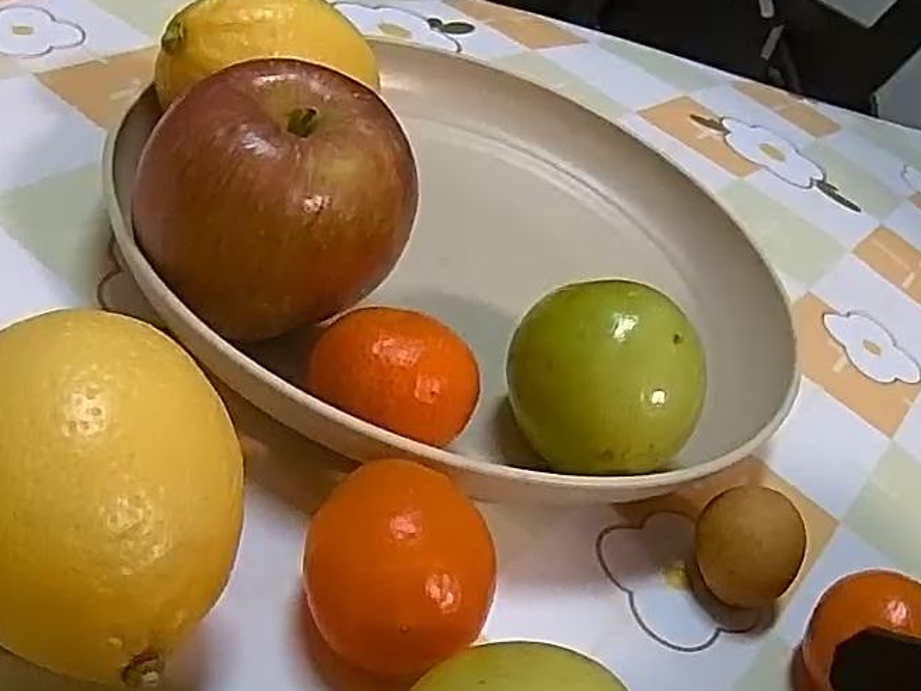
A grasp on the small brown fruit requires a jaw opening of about 1.1 in.
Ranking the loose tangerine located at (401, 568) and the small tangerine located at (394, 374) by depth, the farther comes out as the small tangerine.
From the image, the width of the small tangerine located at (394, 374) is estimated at 1.5 in.
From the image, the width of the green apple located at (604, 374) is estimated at 1.8 in.
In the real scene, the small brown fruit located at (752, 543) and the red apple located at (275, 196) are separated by 5.1 in, point to point.
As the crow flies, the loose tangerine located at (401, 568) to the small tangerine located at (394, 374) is 1.9 in.
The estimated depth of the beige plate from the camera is 12.6 in.
